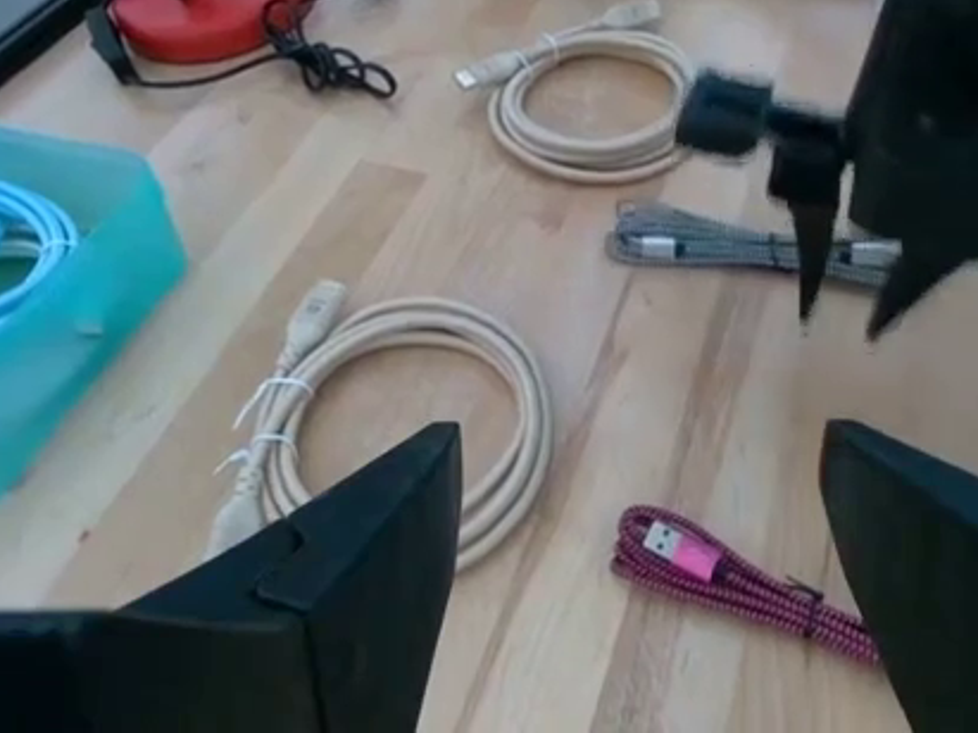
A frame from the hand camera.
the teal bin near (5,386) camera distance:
34.0 cm
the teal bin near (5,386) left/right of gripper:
left
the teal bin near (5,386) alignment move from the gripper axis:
26.0 cm to the left; 9.1 cm down
